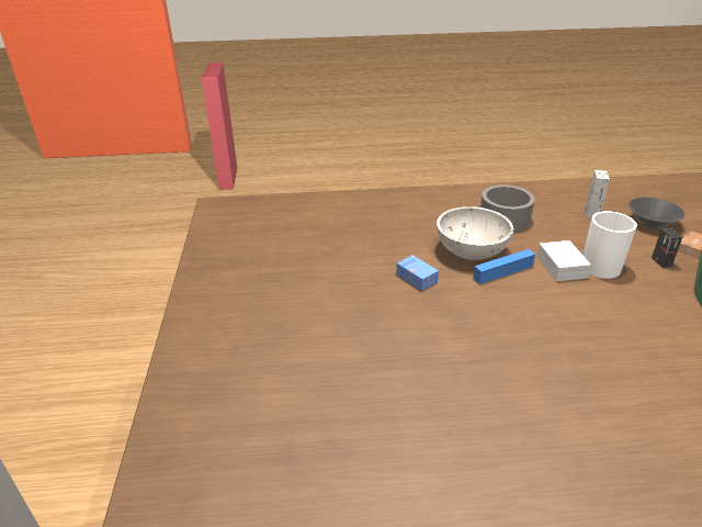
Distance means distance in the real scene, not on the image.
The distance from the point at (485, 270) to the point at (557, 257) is 122 millimeters.
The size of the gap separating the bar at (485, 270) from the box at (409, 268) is 57 millimeters.
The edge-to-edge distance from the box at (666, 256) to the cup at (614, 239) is 63 millimeters.
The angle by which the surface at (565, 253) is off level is 0 deg.
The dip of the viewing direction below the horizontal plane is 34 deg.
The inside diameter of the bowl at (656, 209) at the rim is 88 millimeters.
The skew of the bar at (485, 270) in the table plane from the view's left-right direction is 26 deg.
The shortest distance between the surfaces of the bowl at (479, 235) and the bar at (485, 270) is 10 millimeters.
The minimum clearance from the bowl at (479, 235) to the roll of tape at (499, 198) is 23 millimeters.
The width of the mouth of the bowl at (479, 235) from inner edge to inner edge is 113 millimeters.
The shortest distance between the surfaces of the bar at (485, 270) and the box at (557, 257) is 18 millimeters.
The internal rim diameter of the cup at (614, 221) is 56 millimeters.
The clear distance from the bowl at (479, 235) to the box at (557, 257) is 48 millimeters.
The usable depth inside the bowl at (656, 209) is 24 millimeters.
